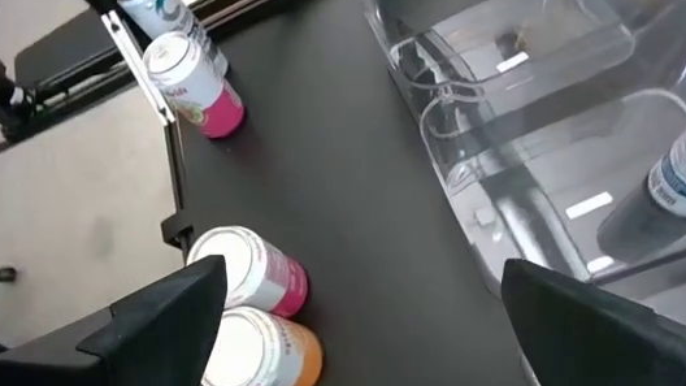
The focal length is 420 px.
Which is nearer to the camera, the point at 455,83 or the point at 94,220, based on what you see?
the point at 455,83

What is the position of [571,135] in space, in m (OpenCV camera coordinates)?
(0.221, -0.055, 0.416)

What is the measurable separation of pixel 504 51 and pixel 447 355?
33.0cm

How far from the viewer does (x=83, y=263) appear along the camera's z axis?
1678 mm

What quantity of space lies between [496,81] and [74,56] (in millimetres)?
661

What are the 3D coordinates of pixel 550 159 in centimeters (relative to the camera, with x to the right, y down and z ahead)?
(19.9, -3.2, 41.2)

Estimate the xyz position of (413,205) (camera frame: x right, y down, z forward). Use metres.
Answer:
(0.072, 0.013, 0.432)

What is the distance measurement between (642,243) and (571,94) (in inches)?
6.34

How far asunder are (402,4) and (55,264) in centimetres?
183.1

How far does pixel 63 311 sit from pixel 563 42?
1.875 meters

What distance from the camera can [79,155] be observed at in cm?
197.8

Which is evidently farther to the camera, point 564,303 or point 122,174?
point 122,174

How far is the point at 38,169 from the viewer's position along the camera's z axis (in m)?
2.023

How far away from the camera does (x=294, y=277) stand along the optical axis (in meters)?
0.381

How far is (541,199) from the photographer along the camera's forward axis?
399 millimetres

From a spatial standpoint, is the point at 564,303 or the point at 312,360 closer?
the point at 564,303

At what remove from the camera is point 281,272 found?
1.158ft

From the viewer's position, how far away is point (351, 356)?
388 millimetres

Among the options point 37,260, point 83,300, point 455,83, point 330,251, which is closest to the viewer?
point 330,251

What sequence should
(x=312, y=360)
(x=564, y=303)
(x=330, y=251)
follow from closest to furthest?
(x=564, y=303), (x=312, y=360), (x=330, y=251)

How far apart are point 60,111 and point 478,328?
2.203 ft

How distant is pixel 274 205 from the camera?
47.6 cm

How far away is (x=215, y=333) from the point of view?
0.318 ft
